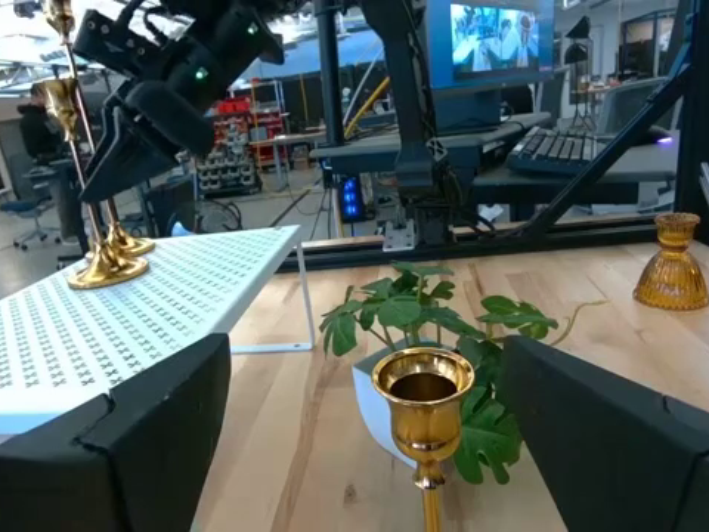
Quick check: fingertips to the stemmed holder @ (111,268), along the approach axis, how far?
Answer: 30.3 centimeters.
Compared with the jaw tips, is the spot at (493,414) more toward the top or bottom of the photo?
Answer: Bottom.
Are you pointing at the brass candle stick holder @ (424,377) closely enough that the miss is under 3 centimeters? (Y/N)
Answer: N
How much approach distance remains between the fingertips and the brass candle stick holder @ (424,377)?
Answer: Approximately 4.3 centimeters.
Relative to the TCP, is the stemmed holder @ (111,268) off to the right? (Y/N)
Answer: N
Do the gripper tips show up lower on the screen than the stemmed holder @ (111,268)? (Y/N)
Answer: Y.
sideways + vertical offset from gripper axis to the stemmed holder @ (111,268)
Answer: Left 20.2 centimeters / down 8.7 centimeters.
